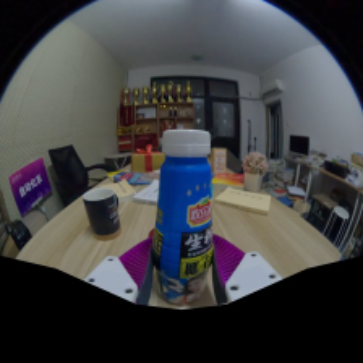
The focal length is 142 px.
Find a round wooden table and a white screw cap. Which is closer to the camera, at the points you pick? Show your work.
Round wooden table: pixel (97, 243), depth ≈ 24.8 cm
White screw cap: pixel (185, 143), depth ≈ 8.9 cm
Comparison: 8.9 < 24.8
Closer: white screw cap
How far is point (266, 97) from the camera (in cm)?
280.8
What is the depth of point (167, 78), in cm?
295.4
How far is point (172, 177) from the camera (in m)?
0.090
